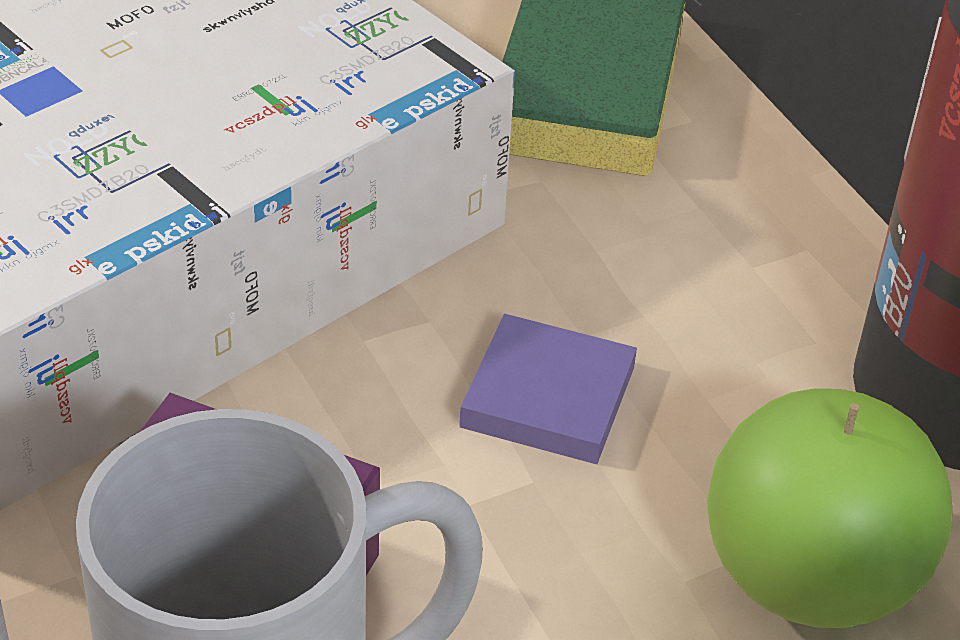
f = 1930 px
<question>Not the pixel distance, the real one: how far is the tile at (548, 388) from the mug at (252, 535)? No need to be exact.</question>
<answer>15 cm</answer>
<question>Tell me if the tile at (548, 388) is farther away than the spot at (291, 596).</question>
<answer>yes</answer>
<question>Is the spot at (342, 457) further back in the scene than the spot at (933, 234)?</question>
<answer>no</answer>
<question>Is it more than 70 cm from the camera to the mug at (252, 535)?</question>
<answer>no</answer>
